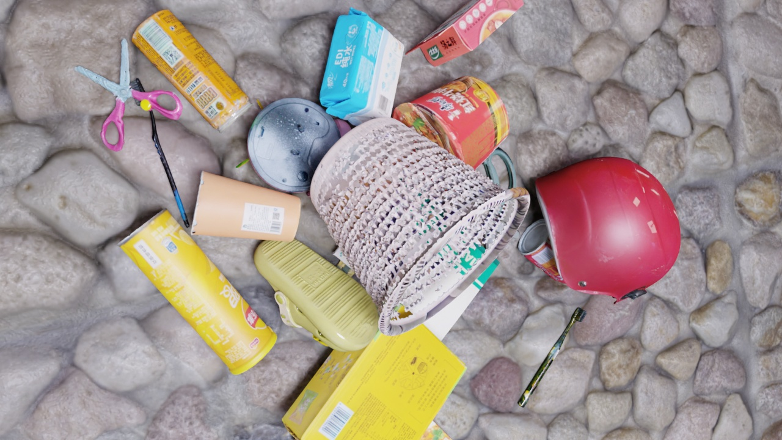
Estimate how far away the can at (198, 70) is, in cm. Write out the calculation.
Opposite edges: (144, 20), (236, 118)
True span parallel to the image plane ≈ 16.2 cm
Apparent span = sqrt((236 - 144)^2 + (118 - 20)^2) = 134 px
Focal length ≈ 560 px
Depth = focal length * true span / apparent span = 560 * 16.2 / 134 = 67.7 cm
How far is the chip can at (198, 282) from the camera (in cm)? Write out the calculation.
Opposite edges: (141, 226), (260, 360)
True span parallel to the image plane ≈ 21.8 cm
Apparent span = sqrt((260 - 141)^2 + (360 - 226)^2) = 179 px
Depth = focal length * true span / apparent span = 560 * 21.8 / 179 = 68.2 cm
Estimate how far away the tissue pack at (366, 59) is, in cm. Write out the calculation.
Opposite edges: (374, 20), (351, 124)
True span parallel to the image plane ≈ 13.7 cm
Apparent span = sqrt((374 - 351)^2 + (124 - 20)^2) = 107 px
Depth = focal length * true span / apparent span = 560 * 13.7 / 107 = 71.7 cm
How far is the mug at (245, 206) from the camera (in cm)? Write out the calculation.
Opposite edges: (196, 202), (299, 221)
True span parallel to the image plane ≈ 12.9 cm
Apparent span = sqrt((299 - 196)^2 + (221 - 202)^2) = 105 px
Depth = focal length * true span / apparent span = 560 * 12.9 / 105 = 68.8 cm
